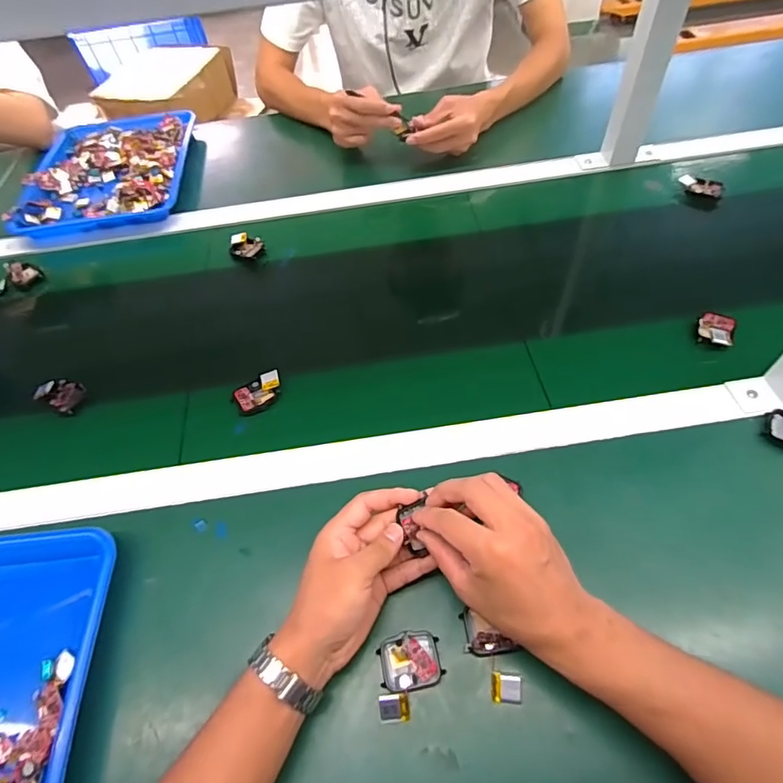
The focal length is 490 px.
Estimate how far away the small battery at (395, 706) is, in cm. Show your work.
Edges: (378, 708), (409, 708)
Physical span ~ 2.3 cm
Span in pixels = 409 - 378 = 31 px
Distance from the camera = focal length * physical span / span in pixels = 490 * 2.3 / 31 = 36.4 cm
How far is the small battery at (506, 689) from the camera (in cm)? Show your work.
Edges: (506, 673), (506, 703)
Physical span ~ 2.3 cm
Span in pixels = 703 - 673 = 30 px
Distance from the camera = focal length * physical span / span in pixels = 490 * 2.3 / 30 = 37.6 cm
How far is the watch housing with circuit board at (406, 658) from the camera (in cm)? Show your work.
Edges: (381, 671), (444, 671)
Physical span ~ 4.9 cm
Span in pixels = 444 - 381 = 63 px
Distance from the camera = focal length * physical span / span in pixels = 490 * 4.9 / 63 = 38.1 cm
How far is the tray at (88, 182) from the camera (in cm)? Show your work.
Edges: (3, 216), (180, 189)
Physical span ~ 29.7 cm
Span in pixels = sqrt((180 - 3)**2 + (216 - 189)**2) = 179 px
Distance from the camera = focal length * physical span / span in pixels = 490 * 29.7 / 179 = 81.3 cm
